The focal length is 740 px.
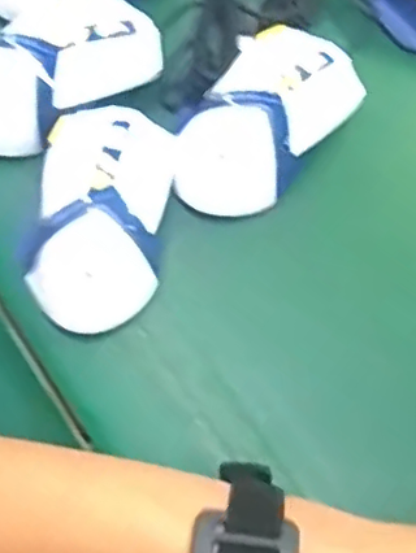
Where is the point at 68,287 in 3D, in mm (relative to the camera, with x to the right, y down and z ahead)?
(-69, 6, 365)

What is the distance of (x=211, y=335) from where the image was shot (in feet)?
1.290

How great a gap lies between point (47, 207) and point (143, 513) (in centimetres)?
16.2

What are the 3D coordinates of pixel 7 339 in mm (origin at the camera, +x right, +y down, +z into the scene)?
(-103, 32, 374)

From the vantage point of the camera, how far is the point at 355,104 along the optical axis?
420 mm

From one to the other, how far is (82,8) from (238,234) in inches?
6.21

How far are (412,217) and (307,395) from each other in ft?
0.392

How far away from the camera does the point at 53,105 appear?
398mm

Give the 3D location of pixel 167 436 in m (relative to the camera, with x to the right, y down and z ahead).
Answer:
(-0.020, 0.078, 0.360)

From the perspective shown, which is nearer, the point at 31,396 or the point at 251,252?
the point at 31,396

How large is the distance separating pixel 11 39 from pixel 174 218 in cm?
13.6

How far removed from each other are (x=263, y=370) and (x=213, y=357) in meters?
0.027

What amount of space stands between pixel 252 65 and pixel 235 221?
8.4cm

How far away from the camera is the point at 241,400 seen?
0.378 metres

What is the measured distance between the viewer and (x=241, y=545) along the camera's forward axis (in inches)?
9.83

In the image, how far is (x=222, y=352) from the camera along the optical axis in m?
0.391

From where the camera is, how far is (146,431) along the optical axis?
0.360 metres

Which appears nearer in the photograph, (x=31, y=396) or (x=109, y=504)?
(x=109, y=504)

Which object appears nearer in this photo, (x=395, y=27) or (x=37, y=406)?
(x=37, y=406)

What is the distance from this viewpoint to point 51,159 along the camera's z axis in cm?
38.1

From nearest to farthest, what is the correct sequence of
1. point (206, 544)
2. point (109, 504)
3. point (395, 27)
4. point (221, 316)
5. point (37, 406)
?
point (206, 544), point (109, 504), point (37, 406), point (221, 316), point (395, 27)

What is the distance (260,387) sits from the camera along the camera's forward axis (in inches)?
15.18

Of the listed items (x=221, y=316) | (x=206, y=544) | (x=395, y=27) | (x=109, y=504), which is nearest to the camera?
(x=206, y=544)
